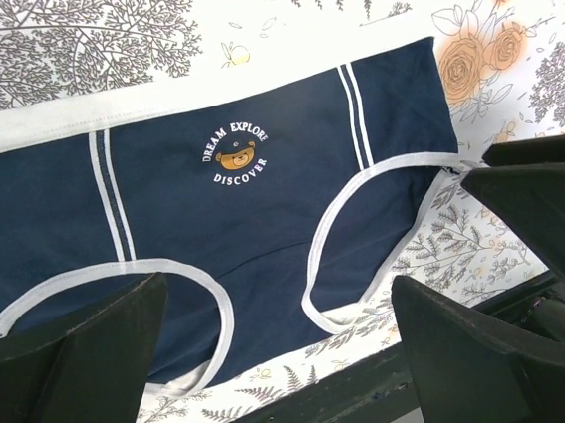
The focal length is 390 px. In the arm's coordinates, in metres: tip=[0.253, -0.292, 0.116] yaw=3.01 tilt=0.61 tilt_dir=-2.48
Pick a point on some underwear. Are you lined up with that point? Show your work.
Underwear: pixel (273, 200)
Spot straight below the gripper: (210, 204)
Error right in the picture: about 0.039 m
Error up in the picture: about -0.004 m
Picture right, in the arm's axes = (cos(yaw), sin(yaw)) = (cos(3.01), sin(3.01)) = (-0.991, 0.131)
Picture up, in the arm's axes = (-sin(yaw), cos(yaw)) = (-0.131, -0.991)
Move = error right * picture right + error up * picture up = 0.039 * (-0.991, 0.131) + (-0.004) * (-0.131, -0.991) = (-0.038, 0.009) m
Target = tip + move = (0.253, -0.292) + (-0.038, 0.009) = (0.215, -0.283) m
Distance to move = sqrt((-0.038)^2 + 0.009^2) = 0.039 m
Lined up (within 0.02 m)? 0.039 >= 0.02, so no
